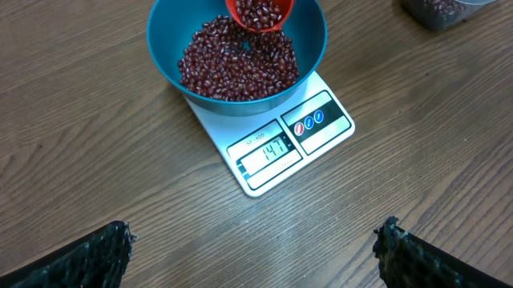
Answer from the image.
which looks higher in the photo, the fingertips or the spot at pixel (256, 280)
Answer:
In the photo, the fingertips appear higher than the spot at pixel (256, 280).
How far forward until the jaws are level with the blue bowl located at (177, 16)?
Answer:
Approximately 23.1 centimetres.
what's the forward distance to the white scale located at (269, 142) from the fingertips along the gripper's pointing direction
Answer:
The white scale: 19.2 centimetres.
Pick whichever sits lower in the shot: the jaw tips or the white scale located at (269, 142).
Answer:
The jaw tips are lower in the shot.
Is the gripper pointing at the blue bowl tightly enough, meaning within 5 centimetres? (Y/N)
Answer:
N.
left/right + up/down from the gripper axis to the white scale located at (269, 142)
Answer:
Move 1.4 centimetres right and 5.4 centimetres down.
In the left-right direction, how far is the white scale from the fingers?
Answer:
Best guess: 1.4 centimetres right.
